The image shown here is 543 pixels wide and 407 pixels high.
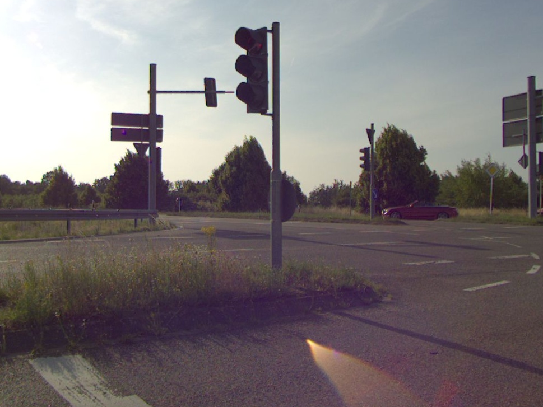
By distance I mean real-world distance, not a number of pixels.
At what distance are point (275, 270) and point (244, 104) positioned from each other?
2253mm

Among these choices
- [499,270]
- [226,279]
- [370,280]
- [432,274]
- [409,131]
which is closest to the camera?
[226,279]

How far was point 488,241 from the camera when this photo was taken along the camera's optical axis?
1725 centimetres

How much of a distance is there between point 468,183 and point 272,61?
6122 cm

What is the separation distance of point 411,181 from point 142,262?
42.9 m

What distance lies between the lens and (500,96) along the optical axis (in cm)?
3298

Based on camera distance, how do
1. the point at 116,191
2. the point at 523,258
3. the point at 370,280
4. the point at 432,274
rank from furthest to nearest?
1. the point at 116,191
2. the point at 523,258
3. the point at 432,274
4. the point at 370,280

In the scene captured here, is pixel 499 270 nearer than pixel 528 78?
Yes

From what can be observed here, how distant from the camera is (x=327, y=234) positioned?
1774 cm

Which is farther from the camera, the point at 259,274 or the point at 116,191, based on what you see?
the point at 116,191

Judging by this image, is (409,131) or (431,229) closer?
(431,229)

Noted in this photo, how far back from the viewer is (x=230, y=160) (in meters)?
56.9

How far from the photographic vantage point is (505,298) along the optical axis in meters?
8.11

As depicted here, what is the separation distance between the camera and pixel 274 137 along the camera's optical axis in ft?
26.2

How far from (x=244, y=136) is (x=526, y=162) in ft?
103

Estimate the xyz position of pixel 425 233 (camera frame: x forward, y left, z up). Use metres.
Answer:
(19.18, -4.89, -0.94)

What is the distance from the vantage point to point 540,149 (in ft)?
102

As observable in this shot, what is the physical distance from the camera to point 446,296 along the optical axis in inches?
318

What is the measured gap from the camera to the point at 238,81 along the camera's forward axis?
24.8 ft

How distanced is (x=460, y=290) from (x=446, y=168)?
243 feet

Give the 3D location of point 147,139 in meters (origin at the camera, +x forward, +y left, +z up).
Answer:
(25.25, 5.82, 2.91)

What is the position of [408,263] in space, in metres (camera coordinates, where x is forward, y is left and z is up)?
(11.34, -2.58, -1.12)

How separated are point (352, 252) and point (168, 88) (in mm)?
15739
